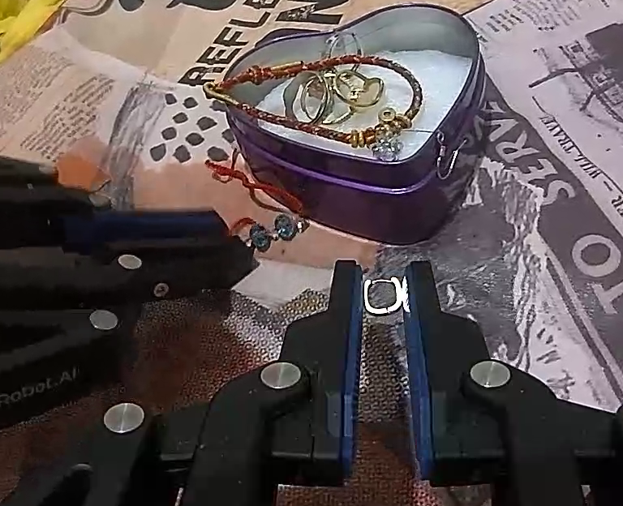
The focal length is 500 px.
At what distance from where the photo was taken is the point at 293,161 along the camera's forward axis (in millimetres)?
158

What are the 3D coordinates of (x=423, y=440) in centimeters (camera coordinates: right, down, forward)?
(1.7, 3.0, 7.4)

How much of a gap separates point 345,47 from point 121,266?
119mm

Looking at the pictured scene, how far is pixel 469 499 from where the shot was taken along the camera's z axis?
117 millimetres

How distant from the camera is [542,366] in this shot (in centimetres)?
12.6

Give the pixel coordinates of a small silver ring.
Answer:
(384, 297)

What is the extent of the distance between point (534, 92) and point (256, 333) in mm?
150

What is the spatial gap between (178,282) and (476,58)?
0.402ft

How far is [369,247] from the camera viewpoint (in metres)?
0.164

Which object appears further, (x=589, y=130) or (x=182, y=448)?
(x=589, y=130)

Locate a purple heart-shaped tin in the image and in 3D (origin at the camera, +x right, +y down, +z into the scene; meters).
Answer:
(389, 187), at (0.023, -0.019, 0.143)

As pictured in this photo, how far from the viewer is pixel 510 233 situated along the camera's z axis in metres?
0.151

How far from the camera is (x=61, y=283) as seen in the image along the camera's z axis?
0.117 meters

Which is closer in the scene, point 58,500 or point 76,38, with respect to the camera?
point 58,500

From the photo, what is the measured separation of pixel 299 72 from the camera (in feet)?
0.586

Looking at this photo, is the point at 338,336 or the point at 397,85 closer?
the point at 338,336

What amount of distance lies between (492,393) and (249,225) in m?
0.123

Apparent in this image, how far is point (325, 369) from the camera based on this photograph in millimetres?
88

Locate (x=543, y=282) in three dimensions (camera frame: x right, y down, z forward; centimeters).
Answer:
(6.8, 1.1, 13.9)
